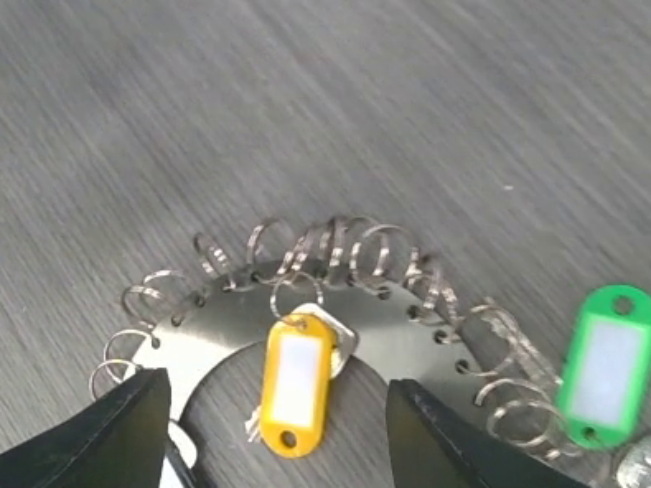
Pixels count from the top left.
<question>Reading this image like a line of Arabic text, which would you reach first, the green-tagged key near [608, 365] or the yellow-tagged key near [297, 384]?</question>
<answer>The green-tagged key</answer>
<question>Would a hand coming straight in from the right edge of the frame pass the green-tagged key near [608, 365]'s horizontal position before reaching the yellow-tagged key near [297, 384]'s?</question>
<answer>Yes</answer>
